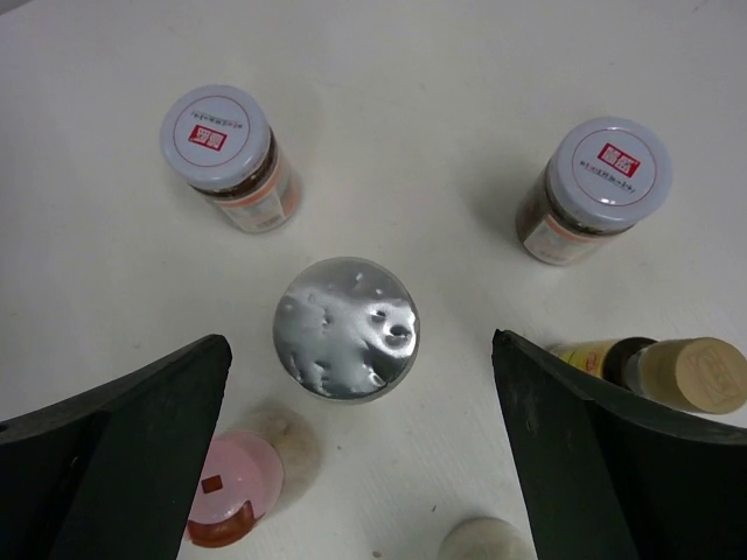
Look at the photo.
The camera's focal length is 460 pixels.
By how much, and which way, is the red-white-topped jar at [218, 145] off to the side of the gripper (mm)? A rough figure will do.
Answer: 82 mm to the left
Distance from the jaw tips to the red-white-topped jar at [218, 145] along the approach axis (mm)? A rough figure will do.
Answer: 143 mm
